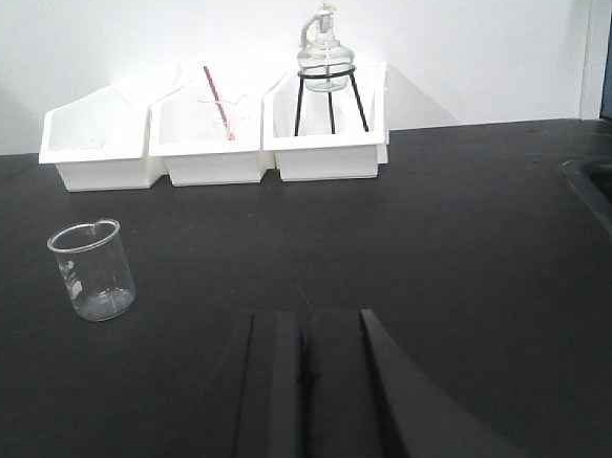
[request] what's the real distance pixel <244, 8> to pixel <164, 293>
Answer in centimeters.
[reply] 51.7 centimeters or so.
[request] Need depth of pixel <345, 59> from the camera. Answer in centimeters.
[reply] That's 69.0 centimeters.
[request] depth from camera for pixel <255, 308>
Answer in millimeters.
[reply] Pixel <255, 308> sits about 447 millimeters away.
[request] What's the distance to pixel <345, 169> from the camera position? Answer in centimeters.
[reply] 67.8 centimeters.
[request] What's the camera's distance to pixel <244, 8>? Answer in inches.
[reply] Depth: 31.6 inches.
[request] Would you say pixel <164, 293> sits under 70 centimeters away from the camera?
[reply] Yep.
